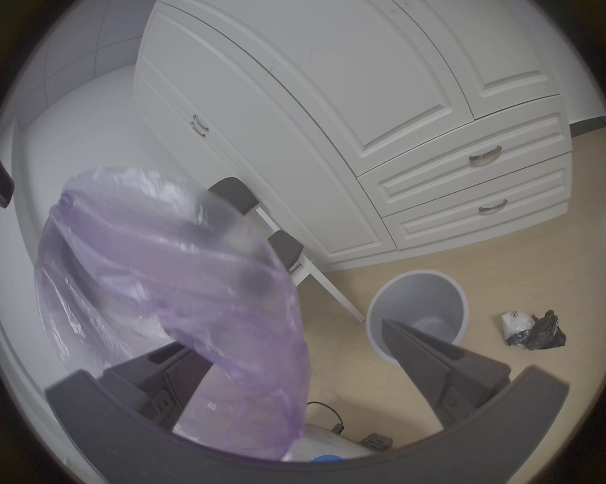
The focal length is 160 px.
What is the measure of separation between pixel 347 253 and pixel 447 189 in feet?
1.715

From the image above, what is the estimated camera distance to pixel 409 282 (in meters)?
0.380

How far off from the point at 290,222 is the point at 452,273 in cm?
74.1

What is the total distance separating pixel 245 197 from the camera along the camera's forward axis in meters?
0.709

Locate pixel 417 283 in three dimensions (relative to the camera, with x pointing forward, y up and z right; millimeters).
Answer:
(370, -105, 302)

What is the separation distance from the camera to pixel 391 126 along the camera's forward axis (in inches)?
13.95

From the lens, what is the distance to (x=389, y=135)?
1.230 ft

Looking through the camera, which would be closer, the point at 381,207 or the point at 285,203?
the point at 381,207

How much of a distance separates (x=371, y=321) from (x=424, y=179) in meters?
0.440

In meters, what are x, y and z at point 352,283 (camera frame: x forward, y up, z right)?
(0.816, -0.208, 0.258)

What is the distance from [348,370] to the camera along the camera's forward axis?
490 millimetres

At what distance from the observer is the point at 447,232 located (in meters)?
0.484

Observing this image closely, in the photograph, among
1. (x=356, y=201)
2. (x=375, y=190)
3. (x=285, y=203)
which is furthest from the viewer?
(x=285, y=203)

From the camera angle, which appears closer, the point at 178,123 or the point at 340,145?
the point at 340,145

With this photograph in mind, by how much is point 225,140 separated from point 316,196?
0.465 m

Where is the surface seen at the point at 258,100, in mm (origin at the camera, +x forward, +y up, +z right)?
(429, 475, -148)

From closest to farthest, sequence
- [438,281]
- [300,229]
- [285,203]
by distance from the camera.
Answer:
[438,281]
[285,203]
[300,229]

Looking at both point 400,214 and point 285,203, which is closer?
point 400,214

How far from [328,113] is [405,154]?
0.827 feet

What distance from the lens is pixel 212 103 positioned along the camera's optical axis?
47.5 cm

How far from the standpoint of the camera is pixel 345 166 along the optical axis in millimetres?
500

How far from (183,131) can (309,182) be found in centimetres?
73.6

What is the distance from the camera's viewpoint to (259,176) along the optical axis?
67.6cm
